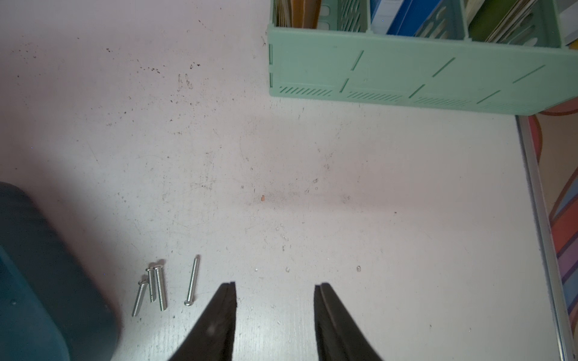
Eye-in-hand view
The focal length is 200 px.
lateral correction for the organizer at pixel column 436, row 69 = Right.
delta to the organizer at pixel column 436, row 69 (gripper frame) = 0.147 m right; 0.090 m up; 0.154 m forward.
